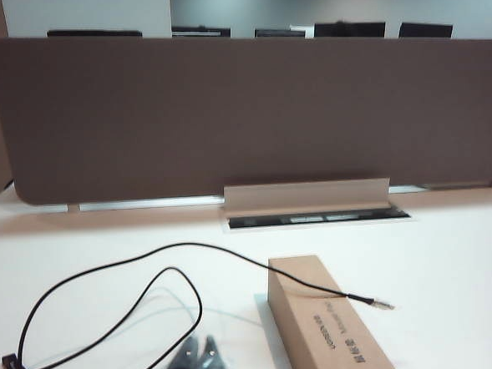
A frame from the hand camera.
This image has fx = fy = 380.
Query: Lateral offset, tool tip to the brown cardboard box at (331, 331), in millimeters? Format: JSON Positive means right.
Result: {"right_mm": 96}
Query: Depth of the brown cardboard box at (331, 331) from the viewer, in millimeters? Format: JSON
Result: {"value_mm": 362}
